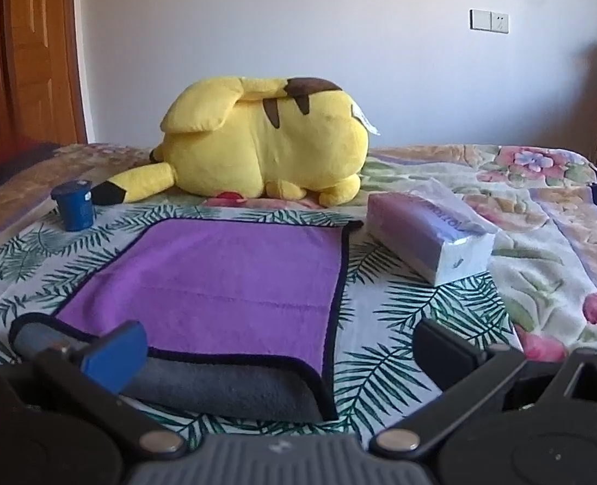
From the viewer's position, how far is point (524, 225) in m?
0.582

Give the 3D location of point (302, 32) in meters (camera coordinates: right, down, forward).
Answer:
(0.021, -0.845, 1.475)

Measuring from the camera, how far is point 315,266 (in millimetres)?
450

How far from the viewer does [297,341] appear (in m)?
0.336

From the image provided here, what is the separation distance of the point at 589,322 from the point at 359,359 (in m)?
0.286

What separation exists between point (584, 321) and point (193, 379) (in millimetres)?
412

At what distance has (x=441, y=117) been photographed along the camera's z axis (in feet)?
4.997

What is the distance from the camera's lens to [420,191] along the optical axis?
19.02 inches

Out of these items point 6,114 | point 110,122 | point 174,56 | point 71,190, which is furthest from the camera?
point 110,122

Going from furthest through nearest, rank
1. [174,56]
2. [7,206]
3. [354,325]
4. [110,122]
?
[110,122], [174,56], [7,206], [354,325]

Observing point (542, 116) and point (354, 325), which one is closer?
point (354, 325)

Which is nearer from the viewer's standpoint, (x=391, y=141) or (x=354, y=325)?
(x=354, y=325)

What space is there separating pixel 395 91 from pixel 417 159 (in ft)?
2.589

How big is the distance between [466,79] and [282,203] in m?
1.193

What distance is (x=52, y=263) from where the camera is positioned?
45.5 centimetres

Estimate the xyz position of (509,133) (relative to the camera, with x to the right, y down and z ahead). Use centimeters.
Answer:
(89.0, -44.8, 148.7)

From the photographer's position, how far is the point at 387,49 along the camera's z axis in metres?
1.444

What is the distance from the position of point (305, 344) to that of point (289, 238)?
20.2 cm

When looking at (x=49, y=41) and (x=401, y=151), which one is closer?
(x=401, y=151)

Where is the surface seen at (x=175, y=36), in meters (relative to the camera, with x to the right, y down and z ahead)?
(-0.539, -0.911, 1.557)

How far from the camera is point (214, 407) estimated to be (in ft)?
0.849

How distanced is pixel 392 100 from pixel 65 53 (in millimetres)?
1524

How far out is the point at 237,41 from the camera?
5.030ft
